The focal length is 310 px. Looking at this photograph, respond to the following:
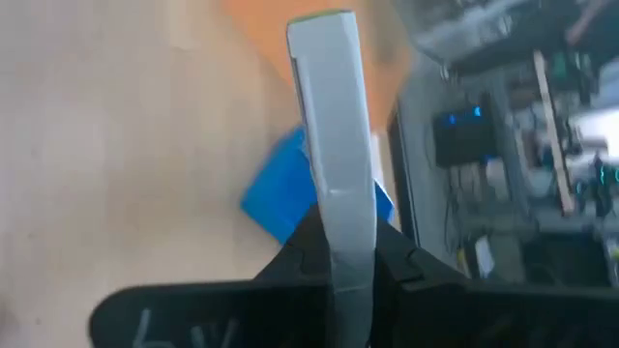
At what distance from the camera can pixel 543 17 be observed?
244.2 centimetres

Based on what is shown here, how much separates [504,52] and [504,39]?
0.393 ft

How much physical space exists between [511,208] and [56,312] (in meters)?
3.031

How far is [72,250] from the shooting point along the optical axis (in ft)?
0.612

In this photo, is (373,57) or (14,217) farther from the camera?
(373,57)

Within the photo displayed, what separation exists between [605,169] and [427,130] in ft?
4.107

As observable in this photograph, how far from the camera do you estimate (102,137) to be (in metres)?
0.206

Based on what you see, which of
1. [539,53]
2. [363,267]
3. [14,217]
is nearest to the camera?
[363,267]

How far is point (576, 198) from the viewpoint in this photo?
2.348m

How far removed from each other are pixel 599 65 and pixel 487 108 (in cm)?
73.4

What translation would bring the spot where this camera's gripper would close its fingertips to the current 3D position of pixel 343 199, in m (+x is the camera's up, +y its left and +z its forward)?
(0.013, 0.003, -0.039)

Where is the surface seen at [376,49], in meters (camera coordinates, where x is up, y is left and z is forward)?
(0.178, -0.098, 0.453)

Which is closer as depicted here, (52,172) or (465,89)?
(52,172)

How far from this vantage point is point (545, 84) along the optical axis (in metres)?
2.422

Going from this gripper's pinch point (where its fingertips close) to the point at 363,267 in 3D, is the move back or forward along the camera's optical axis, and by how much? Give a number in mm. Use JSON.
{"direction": "back", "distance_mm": 38}

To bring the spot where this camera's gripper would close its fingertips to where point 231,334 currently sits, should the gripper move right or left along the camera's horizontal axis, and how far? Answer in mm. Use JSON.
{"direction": "left", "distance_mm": 20}

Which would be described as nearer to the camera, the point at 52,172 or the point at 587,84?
the point at 52,172

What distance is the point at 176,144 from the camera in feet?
0.794

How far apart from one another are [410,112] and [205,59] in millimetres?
2429

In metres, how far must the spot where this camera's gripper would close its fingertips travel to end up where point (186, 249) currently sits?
0.169

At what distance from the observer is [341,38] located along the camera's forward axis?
0.207 feet

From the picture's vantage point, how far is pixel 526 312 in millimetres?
37

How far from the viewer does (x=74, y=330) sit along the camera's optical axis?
0.183 m

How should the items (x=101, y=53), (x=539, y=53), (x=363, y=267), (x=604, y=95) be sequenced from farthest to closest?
(x=539, y=53) > (x=604, y=95) > (x=101, y=53) > (x=363, y=267)

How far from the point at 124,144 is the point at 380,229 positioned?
0.198m

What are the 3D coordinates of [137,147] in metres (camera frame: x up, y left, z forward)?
(0.018, 0.120, 0.221)

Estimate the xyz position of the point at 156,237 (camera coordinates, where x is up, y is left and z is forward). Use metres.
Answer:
(-0.045, 0.108, 0.223)
